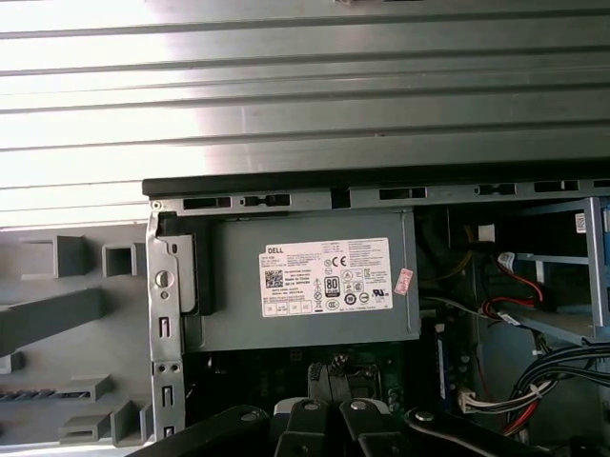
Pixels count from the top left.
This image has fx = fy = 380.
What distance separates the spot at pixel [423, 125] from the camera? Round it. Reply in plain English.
I'd say 39 centimeters.
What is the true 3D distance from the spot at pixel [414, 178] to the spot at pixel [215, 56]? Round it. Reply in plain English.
approx 27 centimeters
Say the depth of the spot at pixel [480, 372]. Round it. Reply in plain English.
The spot at pixel [480, 372] sits about 37 centimeters away.
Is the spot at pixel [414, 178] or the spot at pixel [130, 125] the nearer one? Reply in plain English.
The spot at pixel [414, 178] is closer to the camera.
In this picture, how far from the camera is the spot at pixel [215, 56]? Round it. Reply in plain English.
I'd say 39 centimeters.
